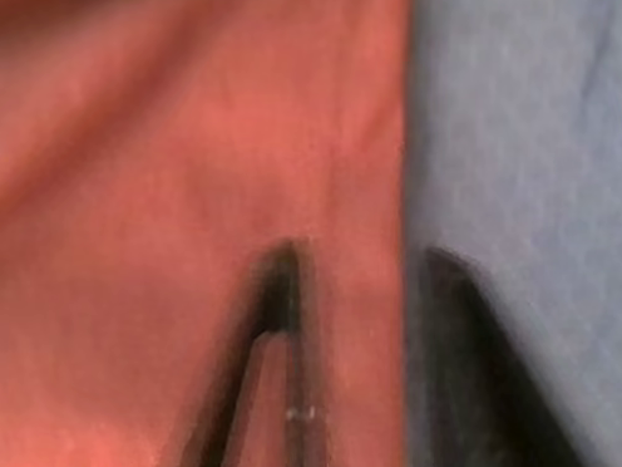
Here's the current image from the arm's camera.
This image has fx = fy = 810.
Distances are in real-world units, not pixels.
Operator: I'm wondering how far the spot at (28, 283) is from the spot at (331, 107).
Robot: 7.3 centimeters
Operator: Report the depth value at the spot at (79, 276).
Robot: 16.6 centimeters
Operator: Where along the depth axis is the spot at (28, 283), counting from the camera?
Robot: 16.7 centimeters
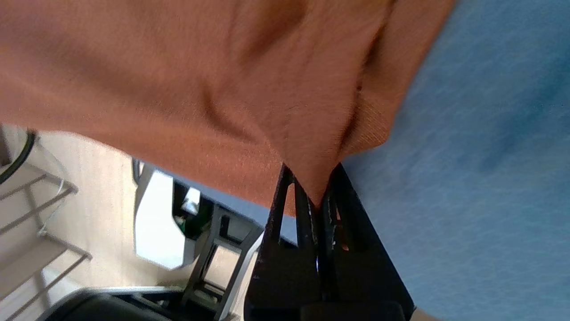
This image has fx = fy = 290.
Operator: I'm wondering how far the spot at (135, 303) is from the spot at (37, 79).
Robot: 35.6 centimeters
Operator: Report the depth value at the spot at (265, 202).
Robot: 15.8 centimeters
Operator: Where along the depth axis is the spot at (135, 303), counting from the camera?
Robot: 40.9 centimeters
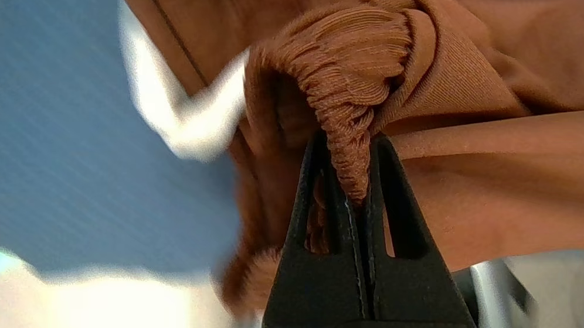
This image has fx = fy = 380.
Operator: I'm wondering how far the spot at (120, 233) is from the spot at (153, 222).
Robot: 1.8 centimeters
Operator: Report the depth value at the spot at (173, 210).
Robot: 19.1 centimeters
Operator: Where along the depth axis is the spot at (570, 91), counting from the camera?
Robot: 16.9 centimeters
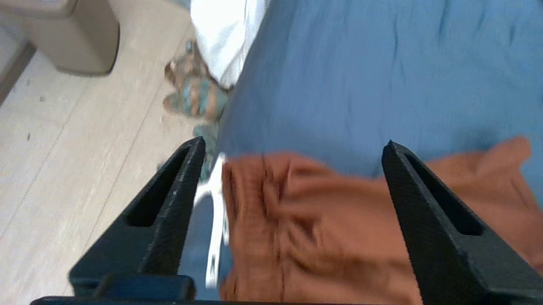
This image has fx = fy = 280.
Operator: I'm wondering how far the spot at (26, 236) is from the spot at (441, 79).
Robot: 101.7 centimeters
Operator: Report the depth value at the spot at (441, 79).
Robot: 39.0 centimeters
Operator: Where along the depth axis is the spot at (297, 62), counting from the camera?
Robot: 35.4 centimeters
